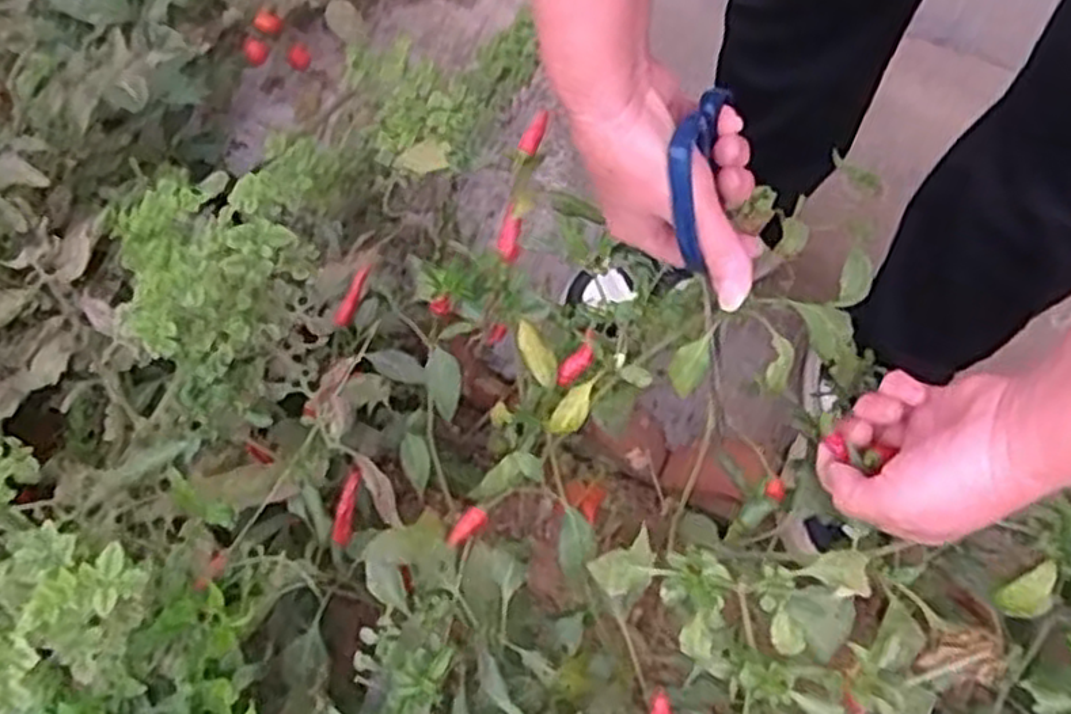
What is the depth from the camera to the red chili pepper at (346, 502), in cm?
45.4
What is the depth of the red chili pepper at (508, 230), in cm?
48.4
